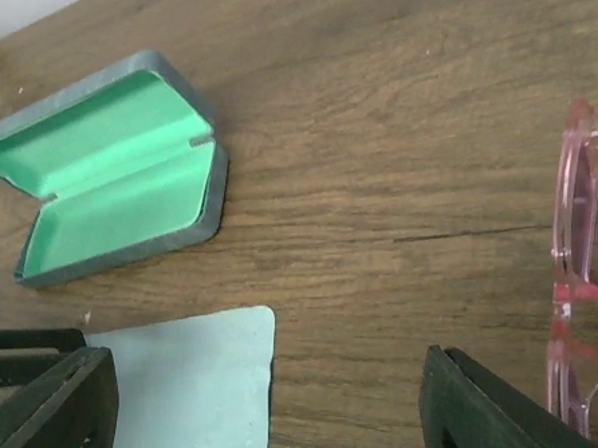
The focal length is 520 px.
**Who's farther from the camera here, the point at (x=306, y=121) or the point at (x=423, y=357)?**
point at (x=306, y=121)

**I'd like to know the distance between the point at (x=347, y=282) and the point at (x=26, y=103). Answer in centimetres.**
47

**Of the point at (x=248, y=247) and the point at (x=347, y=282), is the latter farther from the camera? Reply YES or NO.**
NO

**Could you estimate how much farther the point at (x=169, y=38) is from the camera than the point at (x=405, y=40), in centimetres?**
16

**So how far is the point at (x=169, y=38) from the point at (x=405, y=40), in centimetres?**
25

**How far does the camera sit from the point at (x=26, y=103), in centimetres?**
55

